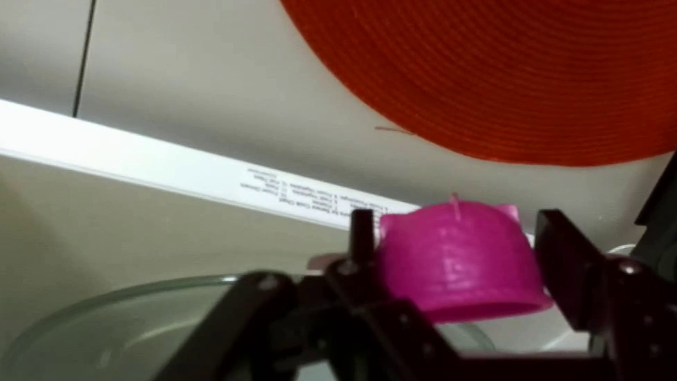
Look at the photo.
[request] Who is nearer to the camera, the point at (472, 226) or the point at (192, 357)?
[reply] The point at (192, 357)
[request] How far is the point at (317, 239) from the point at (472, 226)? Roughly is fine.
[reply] 6 inches
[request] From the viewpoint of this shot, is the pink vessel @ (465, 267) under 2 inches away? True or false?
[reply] False
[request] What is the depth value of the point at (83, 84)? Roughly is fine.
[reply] 11 inches
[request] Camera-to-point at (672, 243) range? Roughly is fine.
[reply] 12 inches
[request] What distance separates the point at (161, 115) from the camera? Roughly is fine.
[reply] 12 inches
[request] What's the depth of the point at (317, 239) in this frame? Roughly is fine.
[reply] 11 inches
